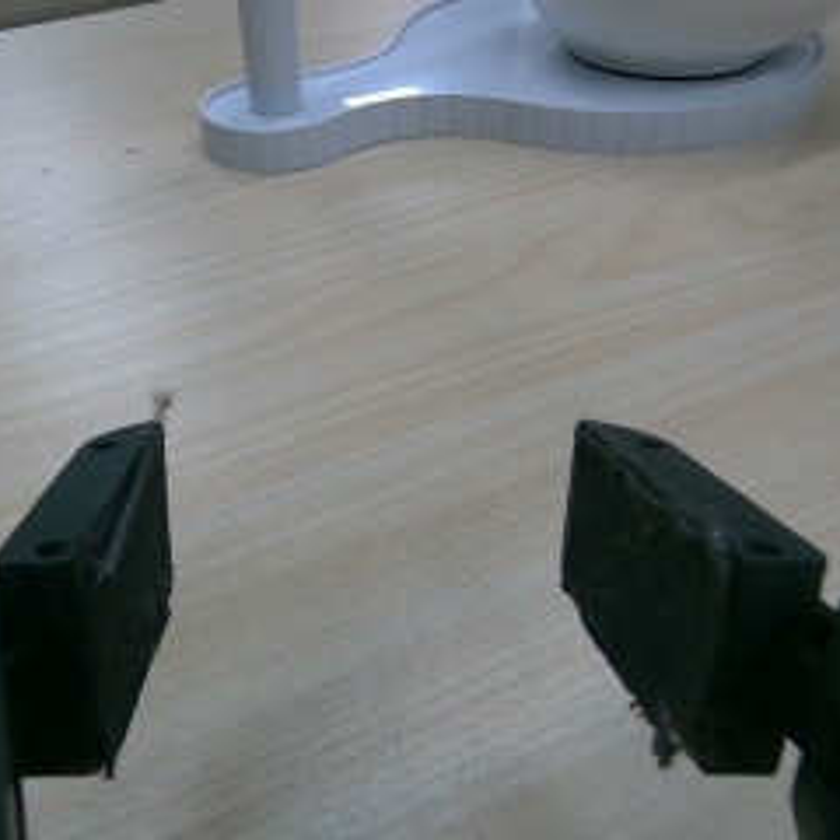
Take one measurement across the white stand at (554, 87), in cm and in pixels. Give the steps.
Real size ≈ 22.0 cm
Edges: (225, 87), (817, 87)
Size in the image = 817 − 225 = 592 px
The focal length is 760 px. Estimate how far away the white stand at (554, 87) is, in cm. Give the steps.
Distance from the camera = focal length × real size ÷ size in the image = 760 × 22.0 ÷ 592 = 28.2 cm
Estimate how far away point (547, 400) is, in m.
0.178
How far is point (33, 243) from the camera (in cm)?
24.3
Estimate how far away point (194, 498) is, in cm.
16.1
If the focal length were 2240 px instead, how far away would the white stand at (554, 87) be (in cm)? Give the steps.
Distance from the camera = focal length × real size ÷ size in the image = 2240 × 22.0 ÷ 592 = 83.2 cm
